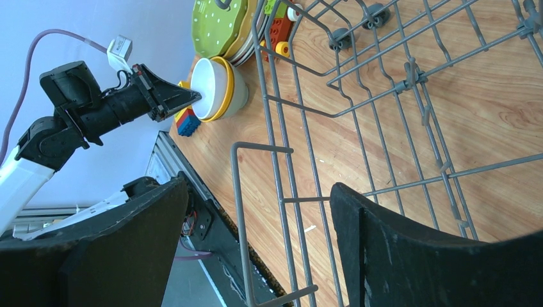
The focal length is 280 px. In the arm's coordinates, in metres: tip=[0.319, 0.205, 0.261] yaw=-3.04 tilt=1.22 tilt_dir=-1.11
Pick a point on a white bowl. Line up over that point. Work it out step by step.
White bowl: at (208, 81)
Where the gripper would land: (410, 196)
Error right in the picture ≈ -0.316 m
Error up in the picture ≈ 0.226 m
Picture right, in the arm's axes = (cos(yaw), sin(yaw)) = (cos(-3.04), sin(-3.04)) = (-0.995, -0.101)
Picture up, in the arm's axes = (-sin(yaw), cos(yaw)) = (0.101, -0.995)
Move = error right * picture right + error up * picture up = -0.316 * (-0.995, -0.101) + 0.226 * (0.101, -0.995) = (0.337, -0.193) m
Target = tip + move = (0.319, 0.205) + (0.337, -0.193) = (0.656, 0.012) m
Distance to move = sqrt(0.337^2 + (-0.193)^2) = 0.388 m
Already lined up (within 0.02 m)? 0.388 >= 0.02, so no
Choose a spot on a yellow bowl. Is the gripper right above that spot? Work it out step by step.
Yellow bowl: at (216, 59)
Where the gripper would land: (410, 196)
Error right in the picture ≈ -0.290 m
Error up in the picture ≈ 0.263 m
Picture right, in the arm's axes = (cos(yaw), sin(yaw)) = (cos(-3.04), sin(-3.04)) = (-0.995, -0.101)
Picture up, in the arm's axes = (-sin(yaw), cos(yaw)) = (0.101, -0.995)
Move = error right * picture right + error up * picture up = -0.290 * (-0.995, -0.101) + 0.263 * (0.101, -0.995) = (0.315, -0.232) m
Target = tip + move = (0.319, 0.205) + (0.315, -0.232) = (0.634, -0.027) m
Distance to move = sqrt(0.315^2 + (-0.232)^2) = 0.391 m
Lined up (within 0.02 m)? 0.391 >= 0.02, so no
